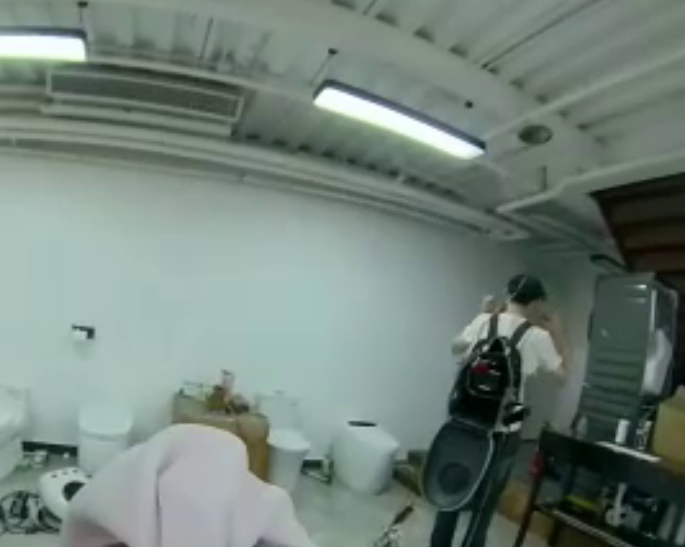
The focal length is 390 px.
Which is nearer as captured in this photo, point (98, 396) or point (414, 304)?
point (98, 396)

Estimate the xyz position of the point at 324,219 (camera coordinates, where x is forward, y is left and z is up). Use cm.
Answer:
(359.1, 15.3, 48.6)

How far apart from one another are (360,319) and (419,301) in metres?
0.706

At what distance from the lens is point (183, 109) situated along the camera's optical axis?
7.799 ft

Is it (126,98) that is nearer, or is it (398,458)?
(126,98)

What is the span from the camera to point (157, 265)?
9.304 ft

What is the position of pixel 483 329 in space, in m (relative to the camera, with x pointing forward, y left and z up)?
(2.132, -0.760, -0.281)

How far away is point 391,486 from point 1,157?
4.406 m

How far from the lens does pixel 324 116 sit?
305.5cm

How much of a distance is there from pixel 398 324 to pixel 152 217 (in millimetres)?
2466

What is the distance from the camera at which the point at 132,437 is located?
256.9 cm

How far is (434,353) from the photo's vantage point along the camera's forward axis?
4.049 m

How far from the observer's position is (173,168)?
2924 mm

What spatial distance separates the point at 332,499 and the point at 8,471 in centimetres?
246.4

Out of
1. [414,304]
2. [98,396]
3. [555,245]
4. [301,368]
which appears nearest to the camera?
[98,396]

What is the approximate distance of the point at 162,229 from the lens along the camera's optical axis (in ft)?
9.479

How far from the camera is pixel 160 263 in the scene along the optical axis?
9.340ft

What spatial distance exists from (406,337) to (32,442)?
3538 mm

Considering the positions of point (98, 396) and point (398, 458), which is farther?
point (398, 458)

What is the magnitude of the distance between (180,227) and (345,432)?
88.15 inches

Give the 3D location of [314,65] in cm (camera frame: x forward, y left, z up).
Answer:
(241.0, 11.6, 130.8)

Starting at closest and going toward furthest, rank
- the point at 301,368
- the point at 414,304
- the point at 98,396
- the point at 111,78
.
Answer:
the point at 111,78
the point at 98,396
the point at 301,368
the point at 414,304

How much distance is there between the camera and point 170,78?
2.214m
